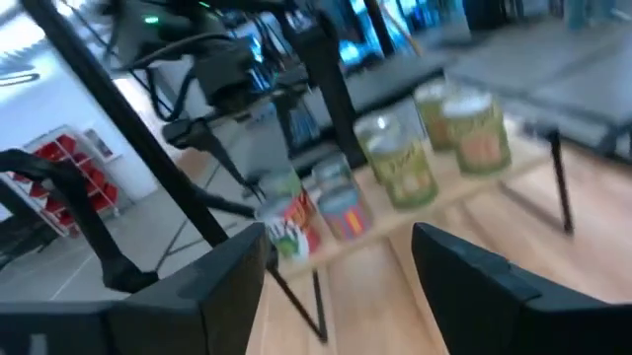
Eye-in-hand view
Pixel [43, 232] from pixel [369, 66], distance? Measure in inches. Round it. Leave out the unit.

226

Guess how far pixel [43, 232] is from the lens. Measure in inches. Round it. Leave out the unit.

192

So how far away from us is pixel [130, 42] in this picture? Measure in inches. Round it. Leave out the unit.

13

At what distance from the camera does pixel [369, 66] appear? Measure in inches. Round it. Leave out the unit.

53

